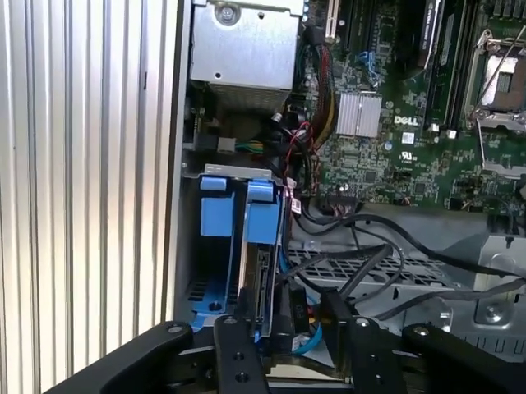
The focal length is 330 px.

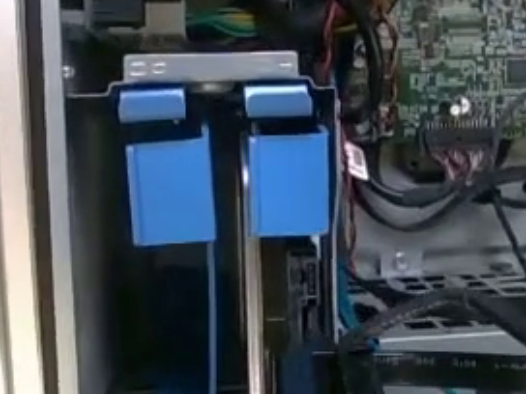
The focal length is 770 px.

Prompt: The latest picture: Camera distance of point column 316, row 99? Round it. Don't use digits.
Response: Twenty centimetres

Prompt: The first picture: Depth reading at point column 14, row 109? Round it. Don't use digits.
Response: Thirty-five centimetres

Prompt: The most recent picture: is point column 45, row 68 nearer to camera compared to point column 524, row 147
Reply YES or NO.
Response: YES

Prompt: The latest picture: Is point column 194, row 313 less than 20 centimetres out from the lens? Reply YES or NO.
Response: NO

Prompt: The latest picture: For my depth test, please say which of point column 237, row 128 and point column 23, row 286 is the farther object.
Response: Point column 23, row 286

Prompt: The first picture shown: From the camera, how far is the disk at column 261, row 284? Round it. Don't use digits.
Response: Twenty-two centimetres

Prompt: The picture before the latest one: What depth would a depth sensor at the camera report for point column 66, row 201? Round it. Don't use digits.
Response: Thirty-six centimetres

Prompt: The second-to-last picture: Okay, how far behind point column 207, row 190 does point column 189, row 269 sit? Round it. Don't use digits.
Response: Seven centimetres

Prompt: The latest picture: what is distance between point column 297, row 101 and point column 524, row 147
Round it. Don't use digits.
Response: Twenty centimetres

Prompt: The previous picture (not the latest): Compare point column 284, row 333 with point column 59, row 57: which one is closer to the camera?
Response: Point column 284, row 333

